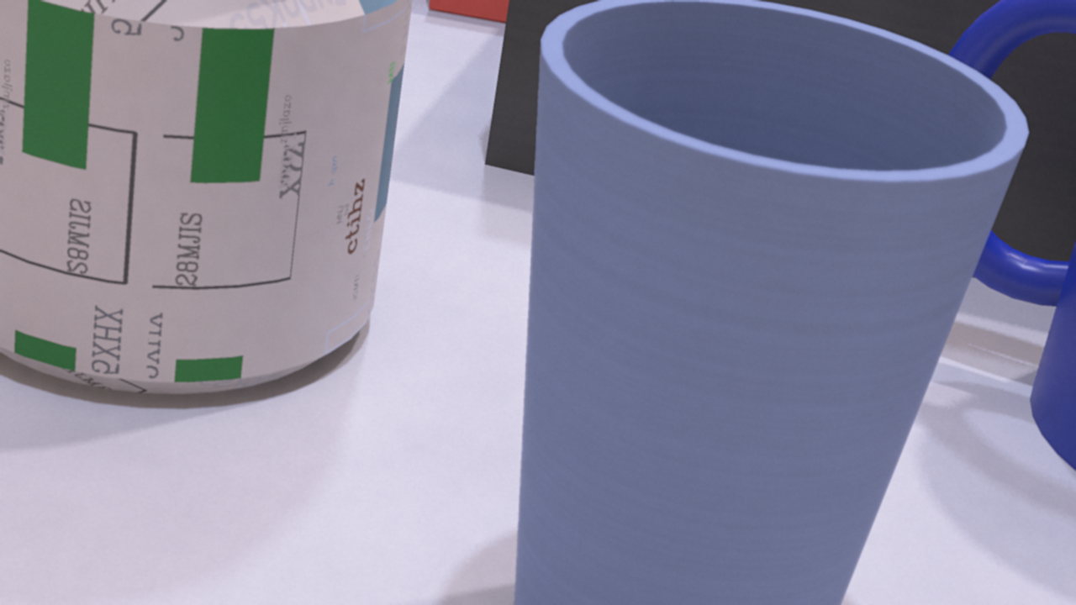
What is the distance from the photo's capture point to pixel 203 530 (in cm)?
34.6

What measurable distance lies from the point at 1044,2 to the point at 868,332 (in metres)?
0.157

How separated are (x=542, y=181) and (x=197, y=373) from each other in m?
0.113

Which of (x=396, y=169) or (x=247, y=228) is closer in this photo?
(x=247, y=228)

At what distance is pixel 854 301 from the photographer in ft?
0.887

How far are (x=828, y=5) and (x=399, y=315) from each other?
0.127m

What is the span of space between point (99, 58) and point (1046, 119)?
8.92 inches

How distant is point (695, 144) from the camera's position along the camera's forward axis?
262mm

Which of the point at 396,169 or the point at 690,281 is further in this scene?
the point at 396,169

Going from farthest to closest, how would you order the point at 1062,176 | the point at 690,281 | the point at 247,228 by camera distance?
the point at 1062,176, the point at 247,228, the point at 690,281

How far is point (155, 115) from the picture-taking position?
35.2 cm

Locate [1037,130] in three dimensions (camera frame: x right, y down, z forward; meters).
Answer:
(0.115, -0.040, 0.470)

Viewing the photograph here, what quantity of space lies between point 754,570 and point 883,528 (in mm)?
91

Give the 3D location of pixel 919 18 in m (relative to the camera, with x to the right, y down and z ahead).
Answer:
(0.087, -0.065, 0.466)

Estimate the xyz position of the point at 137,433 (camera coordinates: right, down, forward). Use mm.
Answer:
(-73, 24, 370)

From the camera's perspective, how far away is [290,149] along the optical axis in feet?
1.194

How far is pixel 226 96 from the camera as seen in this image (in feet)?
1.158

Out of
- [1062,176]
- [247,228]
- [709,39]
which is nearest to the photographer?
[709,39]

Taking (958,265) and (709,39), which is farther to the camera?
(709,39)

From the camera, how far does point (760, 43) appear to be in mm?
320

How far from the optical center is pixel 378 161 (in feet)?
1.274

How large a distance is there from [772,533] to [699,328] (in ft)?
0.120

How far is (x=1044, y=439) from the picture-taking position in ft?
1.378
